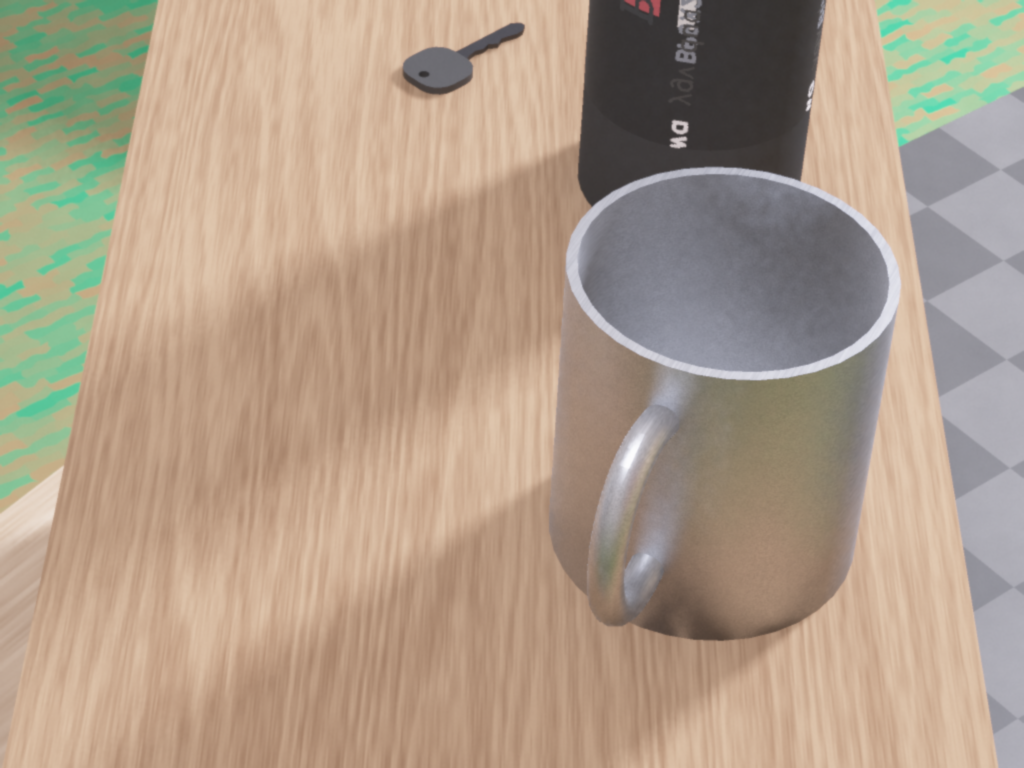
* **the mug at (713, 437) distance from the key at (453, 64) (cm):** 29
* **deeper object, the key at (453, 64) vs the mug at (713, 437):** key
* **depth order the spot at pixel (44, 540) vs the spot at pixel (93, 116) - farther:** spot at pixel (93, 116)
